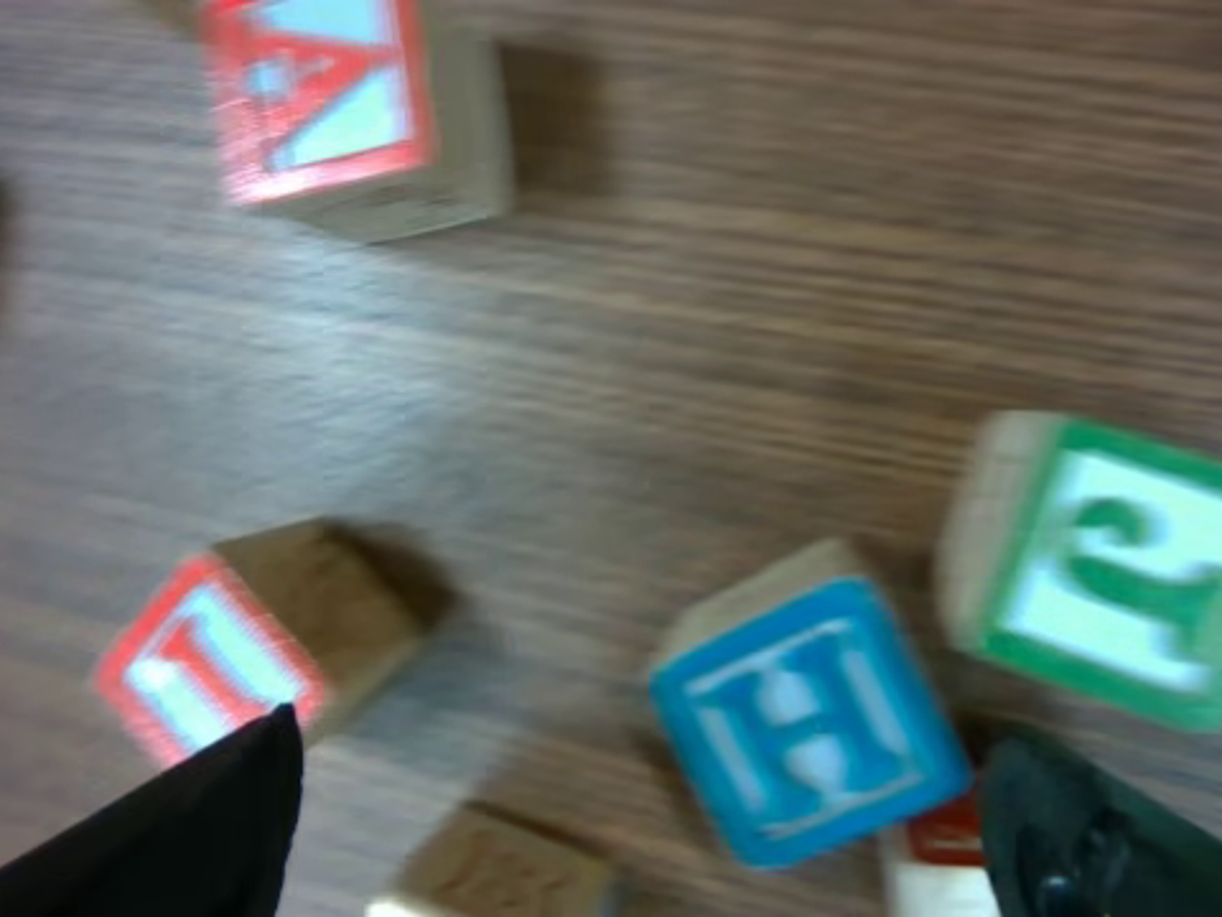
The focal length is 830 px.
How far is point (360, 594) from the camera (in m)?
0.139
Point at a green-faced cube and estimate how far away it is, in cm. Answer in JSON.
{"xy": [1121, 556], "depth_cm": 9.5}
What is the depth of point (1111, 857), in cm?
6.9
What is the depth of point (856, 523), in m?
0.130
